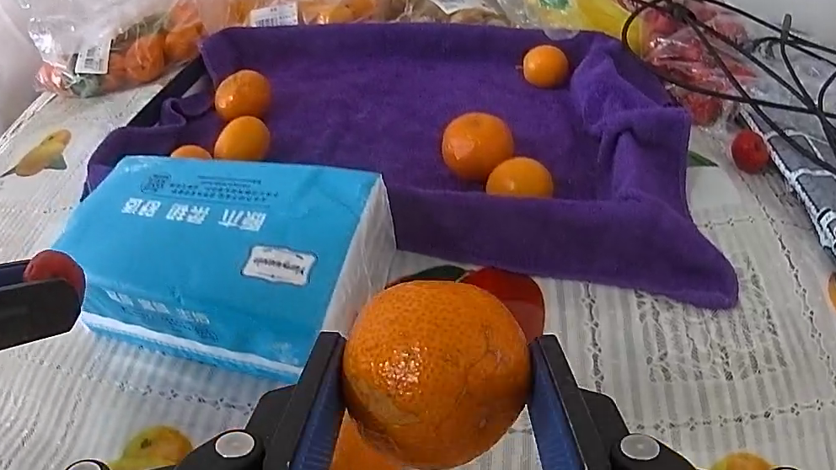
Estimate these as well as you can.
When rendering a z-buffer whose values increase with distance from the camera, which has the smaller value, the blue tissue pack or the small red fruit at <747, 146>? the blue tissue pack
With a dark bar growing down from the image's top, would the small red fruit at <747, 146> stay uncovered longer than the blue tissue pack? no
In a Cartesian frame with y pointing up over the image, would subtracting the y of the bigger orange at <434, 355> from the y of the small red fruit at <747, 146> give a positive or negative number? positive
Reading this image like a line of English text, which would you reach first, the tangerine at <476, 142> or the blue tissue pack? the blue tissue pack
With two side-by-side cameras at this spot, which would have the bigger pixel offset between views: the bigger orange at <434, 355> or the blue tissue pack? the bigger orange
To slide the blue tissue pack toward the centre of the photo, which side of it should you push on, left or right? left
